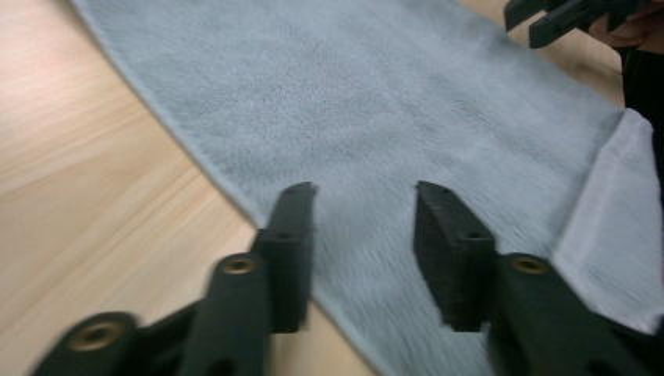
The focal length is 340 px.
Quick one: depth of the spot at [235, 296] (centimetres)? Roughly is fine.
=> 6 centimetres
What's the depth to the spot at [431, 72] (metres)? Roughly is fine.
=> 0.27 metres
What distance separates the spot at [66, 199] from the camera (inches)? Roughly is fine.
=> 5 inches
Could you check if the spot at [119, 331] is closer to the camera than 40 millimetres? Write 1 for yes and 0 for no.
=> 0
